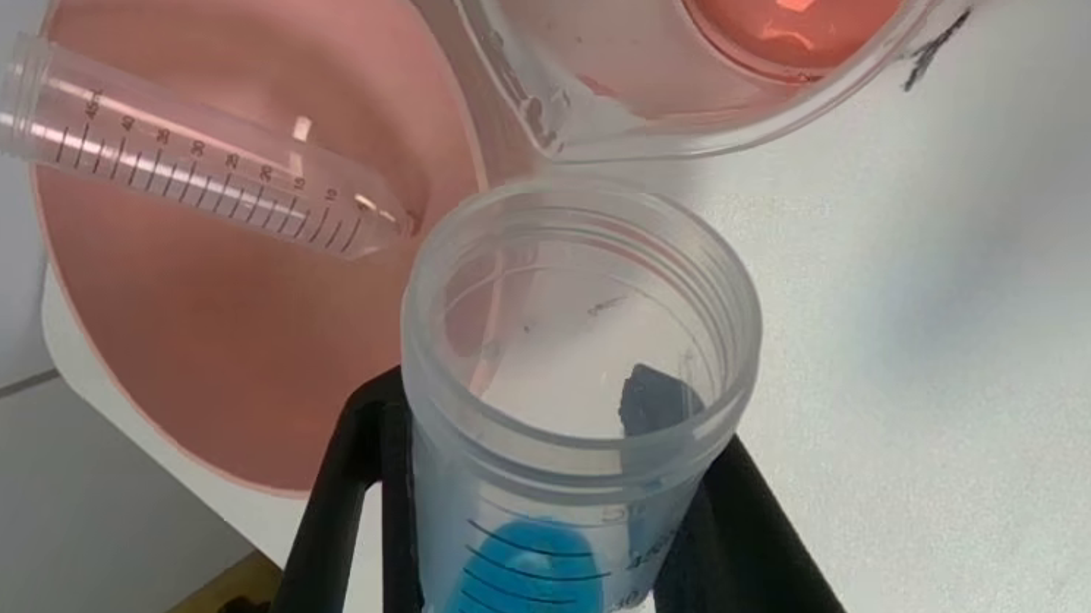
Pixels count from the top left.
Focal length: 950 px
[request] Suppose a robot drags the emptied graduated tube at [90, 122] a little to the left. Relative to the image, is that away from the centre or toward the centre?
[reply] away from the centre
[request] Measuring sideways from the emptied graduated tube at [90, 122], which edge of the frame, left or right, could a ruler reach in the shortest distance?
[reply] left
